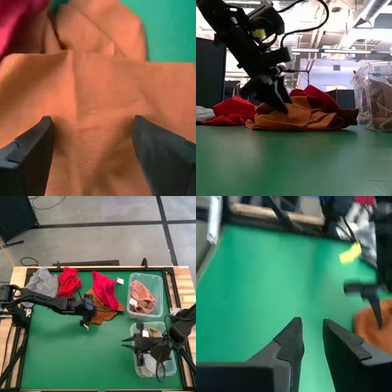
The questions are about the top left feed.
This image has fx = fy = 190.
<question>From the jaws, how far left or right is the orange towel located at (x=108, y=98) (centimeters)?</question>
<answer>Right 1.1 centimeters.</answer>
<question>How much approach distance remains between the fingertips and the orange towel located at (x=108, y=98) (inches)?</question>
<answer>0.6 inches.</answer>
